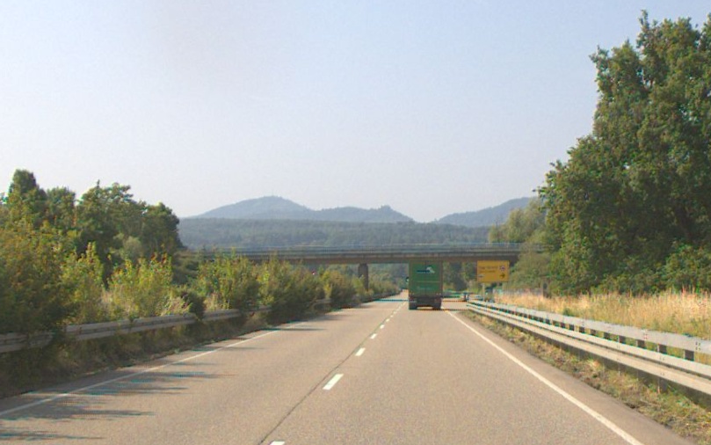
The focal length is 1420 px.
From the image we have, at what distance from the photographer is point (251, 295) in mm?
54646

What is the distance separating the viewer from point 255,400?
20.2 metres

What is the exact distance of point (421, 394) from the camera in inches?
847

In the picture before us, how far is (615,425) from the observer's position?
16534mm

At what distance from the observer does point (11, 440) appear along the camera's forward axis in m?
15.0

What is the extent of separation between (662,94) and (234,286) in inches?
1344

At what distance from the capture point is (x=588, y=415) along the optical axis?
703 inches

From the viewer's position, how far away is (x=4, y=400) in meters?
21.5

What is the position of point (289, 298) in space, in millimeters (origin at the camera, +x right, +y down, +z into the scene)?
(-3253, 3602, 70721)

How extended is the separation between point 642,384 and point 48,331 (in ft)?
35.0

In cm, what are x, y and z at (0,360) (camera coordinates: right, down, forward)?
(-587, 218, 2387)

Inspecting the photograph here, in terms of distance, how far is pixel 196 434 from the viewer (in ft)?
51.1

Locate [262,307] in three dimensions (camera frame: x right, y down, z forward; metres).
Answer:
(-4.14, 3.61, 63.62)

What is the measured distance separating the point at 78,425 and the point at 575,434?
5.70 metres

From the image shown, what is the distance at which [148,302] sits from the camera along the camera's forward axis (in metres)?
36.3

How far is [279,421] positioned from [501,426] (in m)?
2.67

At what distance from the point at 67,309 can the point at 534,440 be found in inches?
544
